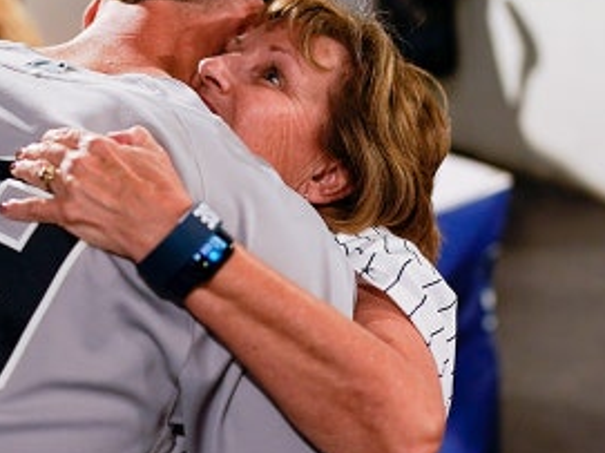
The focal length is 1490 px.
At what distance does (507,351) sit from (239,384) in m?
2.79

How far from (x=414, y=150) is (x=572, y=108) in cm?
361

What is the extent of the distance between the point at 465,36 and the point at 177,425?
4.14 meters

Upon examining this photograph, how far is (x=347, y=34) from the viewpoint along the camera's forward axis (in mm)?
1568

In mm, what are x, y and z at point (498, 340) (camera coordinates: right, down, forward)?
(525, 306, 4043)

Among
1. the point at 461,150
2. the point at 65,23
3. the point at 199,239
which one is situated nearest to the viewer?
the point at 199,239

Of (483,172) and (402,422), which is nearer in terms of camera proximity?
(402,422)

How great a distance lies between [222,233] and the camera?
4.02ft

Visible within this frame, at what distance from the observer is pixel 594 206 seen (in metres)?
5.05

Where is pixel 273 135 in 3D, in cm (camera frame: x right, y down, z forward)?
(-3, -9, 154)

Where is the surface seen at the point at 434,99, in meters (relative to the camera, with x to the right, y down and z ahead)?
(0.14, -0.14, 1.63)

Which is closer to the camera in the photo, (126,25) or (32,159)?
(32,159)

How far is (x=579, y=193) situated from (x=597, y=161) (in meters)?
0.13

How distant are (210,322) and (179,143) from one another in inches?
7.1

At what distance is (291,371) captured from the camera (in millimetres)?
1222

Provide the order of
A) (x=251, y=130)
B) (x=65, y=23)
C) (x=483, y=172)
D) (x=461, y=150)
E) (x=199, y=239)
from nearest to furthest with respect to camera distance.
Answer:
(x=199, y=239)
(x=251, y=130)
(x=483, y=172)
(x=65, y=23)
(x=461, y=150)

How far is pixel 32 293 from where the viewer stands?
1216 millimetres

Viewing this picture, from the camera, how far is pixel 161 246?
1.20 metres

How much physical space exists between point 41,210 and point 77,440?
19 centimetres

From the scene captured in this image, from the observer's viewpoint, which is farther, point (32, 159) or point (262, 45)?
point (262, 45)

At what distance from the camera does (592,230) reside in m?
4.83

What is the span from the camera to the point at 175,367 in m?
1.27

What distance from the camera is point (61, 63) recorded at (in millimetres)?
1449
